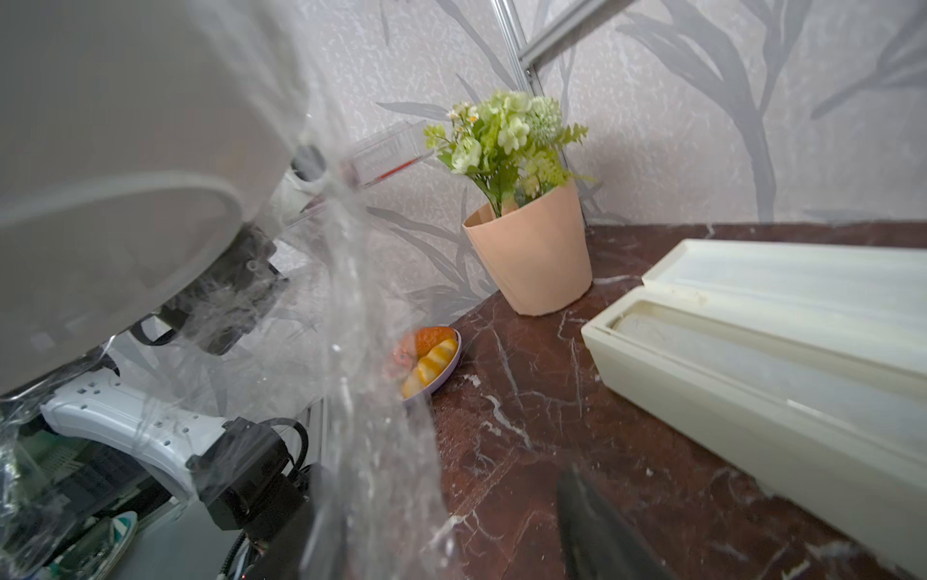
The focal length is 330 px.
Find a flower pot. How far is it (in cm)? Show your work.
Pixel: (529, 244)
Edge pixels: (520, 208), (549, 312)
Apparent size = √((549 − 520)² + (312 − 208)²) = 108 px
Real size ≈ 17.7 cm
Depth = focal length × real size ÷ apparent size = 330 × 17.7 ÷ 108 = 54.1 cm
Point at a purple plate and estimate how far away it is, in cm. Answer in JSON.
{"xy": [436, 383], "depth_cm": 51.0}
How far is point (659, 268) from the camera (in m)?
0.36
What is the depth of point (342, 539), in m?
0.09
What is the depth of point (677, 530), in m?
0.24
